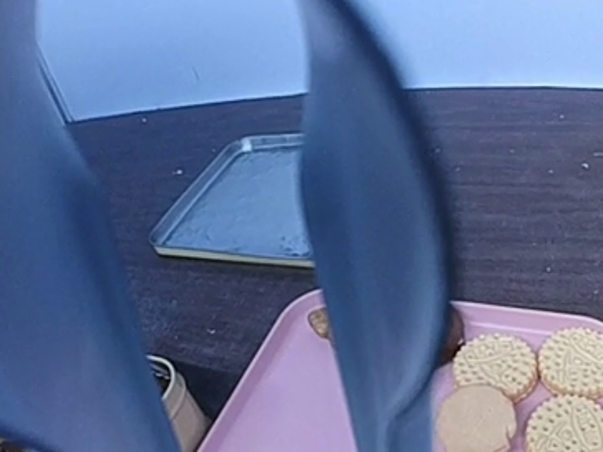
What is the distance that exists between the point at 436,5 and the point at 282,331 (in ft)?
1.38

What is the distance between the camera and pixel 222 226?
0.49m

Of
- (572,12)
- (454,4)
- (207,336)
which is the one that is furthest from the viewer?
(454,4)

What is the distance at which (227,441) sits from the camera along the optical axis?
1.003 ft

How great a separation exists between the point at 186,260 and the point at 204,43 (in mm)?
383

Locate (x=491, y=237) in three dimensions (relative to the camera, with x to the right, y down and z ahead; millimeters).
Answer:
(138, 7, 394)

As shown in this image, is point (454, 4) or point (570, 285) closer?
point (570, 285)

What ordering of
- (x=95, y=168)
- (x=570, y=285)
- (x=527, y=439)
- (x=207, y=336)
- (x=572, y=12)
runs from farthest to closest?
(x=95, y=168) → (x=572, y=12) → (x=207, y=336) → (x=570, y=285) → (x=527, y=439)

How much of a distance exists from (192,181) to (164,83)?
0.28 m

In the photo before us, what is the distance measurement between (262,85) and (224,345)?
0.45 meters

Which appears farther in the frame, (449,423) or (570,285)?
(570,285)

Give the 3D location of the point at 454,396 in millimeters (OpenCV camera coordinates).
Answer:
(79, 87, 273)

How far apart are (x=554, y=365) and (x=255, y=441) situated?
0.17 metres

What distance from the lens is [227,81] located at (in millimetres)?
756

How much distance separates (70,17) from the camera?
31.10 inches

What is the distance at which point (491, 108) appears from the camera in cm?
55.3

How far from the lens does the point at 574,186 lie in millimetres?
417

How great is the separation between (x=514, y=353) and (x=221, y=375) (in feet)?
0.60

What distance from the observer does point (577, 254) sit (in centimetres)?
35.7

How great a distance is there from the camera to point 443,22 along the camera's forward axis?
0.59 metres

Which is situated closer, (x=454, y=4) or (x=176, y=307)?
(x=176, y=307)

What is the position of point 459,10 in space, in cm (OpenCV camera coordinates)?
(17.4, -24.1, 57.9)

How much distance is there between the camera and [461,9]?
57.7 centimetres
